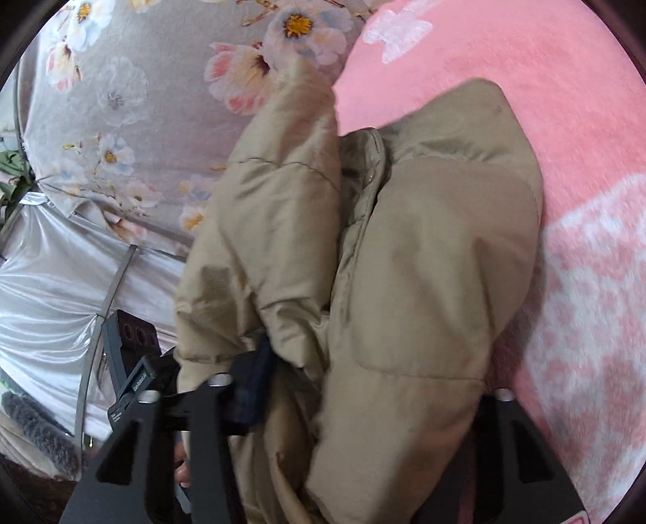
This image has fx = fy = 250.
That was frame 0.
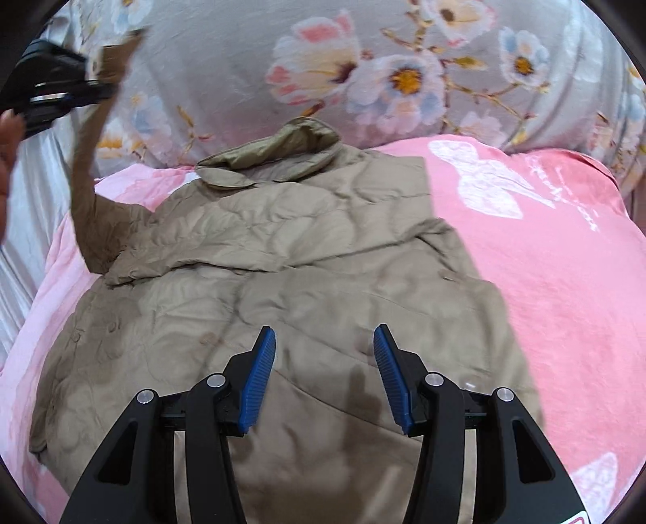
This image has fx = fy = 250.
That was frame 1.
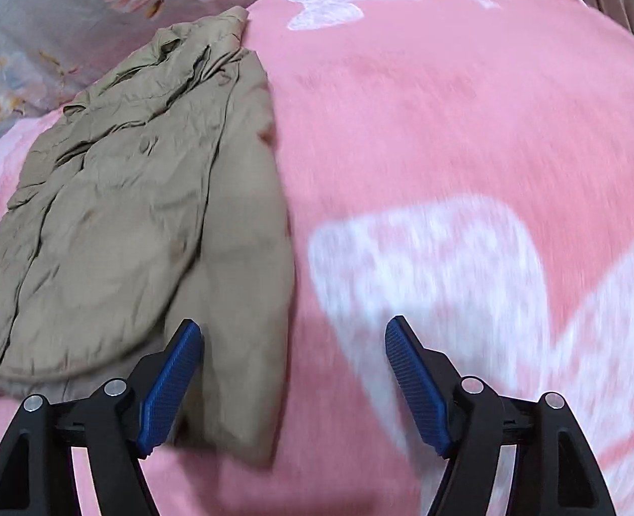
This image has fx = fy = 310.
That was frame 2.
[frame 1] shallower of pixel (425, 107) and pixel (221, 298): Pixel (221, 298).
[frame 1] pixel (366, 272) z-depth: 0.204 m.
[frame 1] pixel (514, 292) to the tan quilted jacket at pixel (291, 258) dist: 0.222 m.
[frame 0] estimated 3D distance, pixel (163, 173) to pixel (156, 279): 0.410 m.
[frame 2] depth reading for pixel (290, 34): 0.317 m.
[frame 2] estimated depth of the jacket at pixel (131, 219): 0.163 m.
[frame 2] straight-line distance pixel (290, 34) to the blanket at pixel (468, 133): 0.289 m.
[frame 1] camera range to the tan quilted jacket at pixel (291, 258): 0.238 m.
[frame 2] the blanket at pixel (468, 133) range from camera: 0.157 m.
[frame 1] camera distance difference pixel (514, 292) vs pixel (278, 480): 0.096 m.
